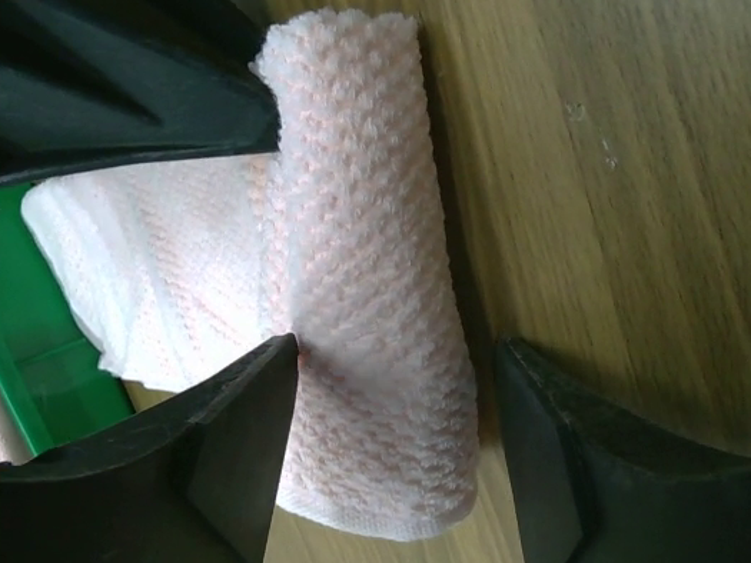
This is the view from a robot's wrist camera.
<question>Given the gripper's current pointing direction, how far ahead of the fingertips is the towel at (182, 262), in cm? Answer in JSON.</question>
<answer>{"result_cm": 7.4}</answer>
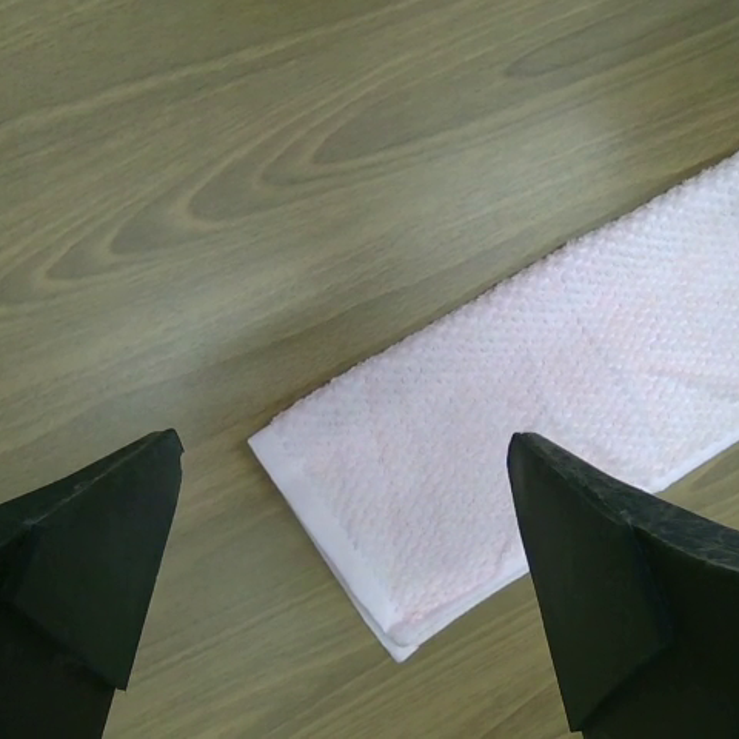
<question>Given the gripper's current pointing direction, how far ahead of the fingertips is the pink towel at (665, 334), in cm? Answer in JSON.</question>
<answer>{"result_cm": 11.1}</answer>
